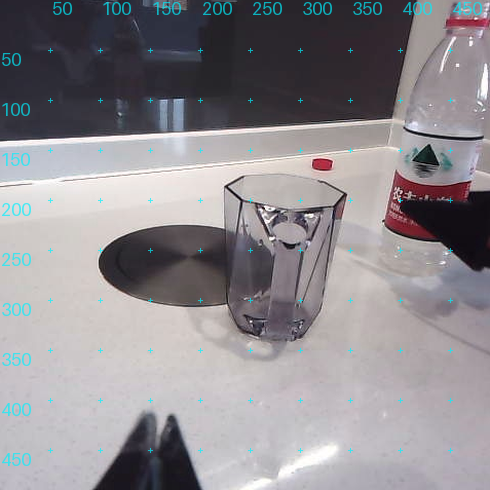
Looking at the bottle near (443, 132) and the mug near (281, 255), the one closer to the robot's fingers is the mug.
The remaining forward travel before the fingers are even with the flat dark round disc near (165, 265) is three hundred four millimetres.
